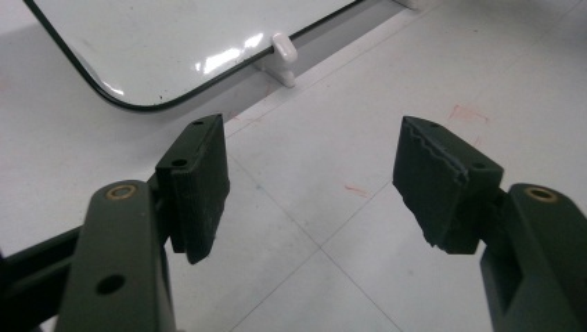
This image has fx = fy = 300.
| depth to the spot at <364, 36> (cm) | 27 |
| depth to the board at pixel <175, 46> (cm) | 18 |
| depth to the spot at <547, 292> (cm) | 5 |
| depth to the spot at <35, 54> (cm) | 24 |
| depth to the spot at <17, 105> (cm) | 21 |
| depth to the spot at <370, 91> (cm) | 23 |
